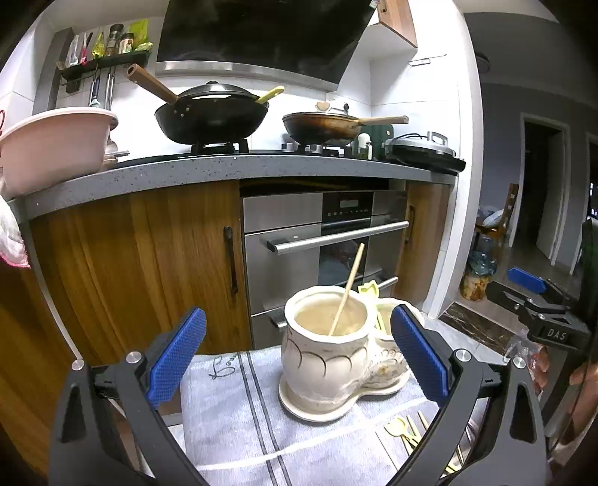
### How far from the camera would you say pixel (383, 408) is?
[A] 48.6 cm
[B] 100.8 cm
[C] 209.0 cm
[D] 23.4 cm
[D] 23.4 cm

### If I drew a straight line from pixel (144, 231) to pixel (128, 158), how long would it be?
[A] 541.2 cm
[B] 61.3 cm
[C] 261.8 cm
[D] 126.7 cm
[B] 61.3 cm

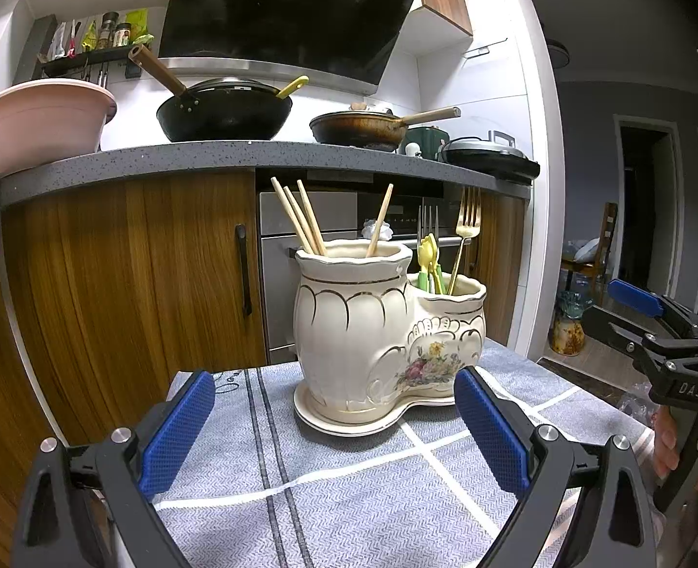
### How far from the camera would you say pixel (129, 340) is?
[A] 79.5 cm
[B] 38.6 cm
[B] 38.6 cm

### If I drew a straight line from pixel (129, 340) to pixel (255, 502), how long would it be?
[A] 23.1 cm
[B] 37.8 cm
[B] 37.8 cm

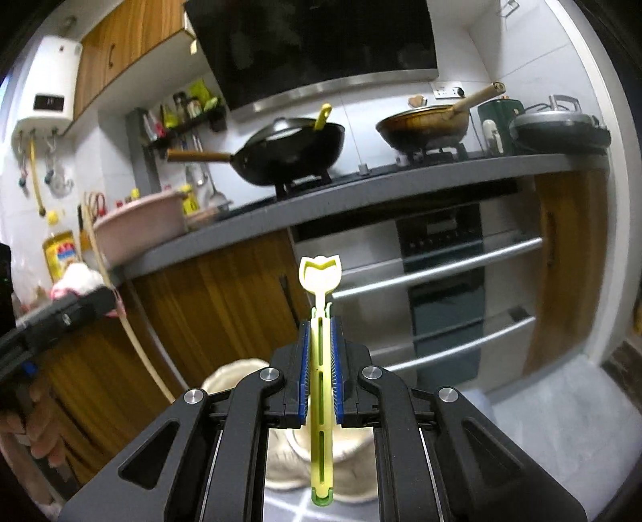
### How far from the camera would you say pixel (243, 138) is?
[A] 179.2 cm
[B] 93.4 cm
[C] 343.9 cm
[B] 93.4 cm

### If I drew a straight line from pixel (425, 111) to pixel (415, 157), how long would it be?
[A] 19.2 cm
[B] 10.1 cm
[A] 19.2 cm

